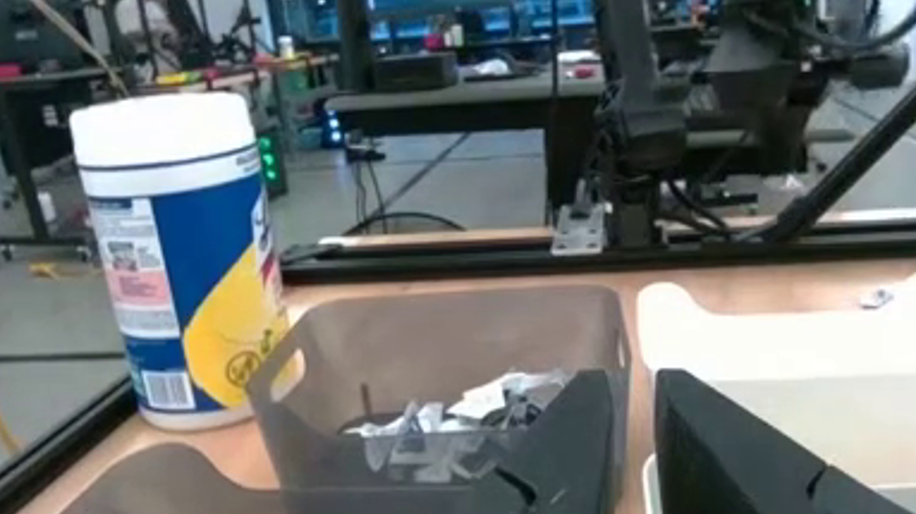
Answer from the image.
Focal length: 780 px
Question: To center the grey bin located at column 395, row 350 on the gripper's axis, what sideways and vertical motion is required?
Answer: In the gripper's frame, pointing the fingers straight at the grey bin located at column 395, row 350 calls for a shift of 4.3 inches left and 6.3 inches down.

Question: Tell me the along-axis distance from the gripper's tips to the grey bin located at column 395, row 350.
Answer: Around 13.2 inches forward.

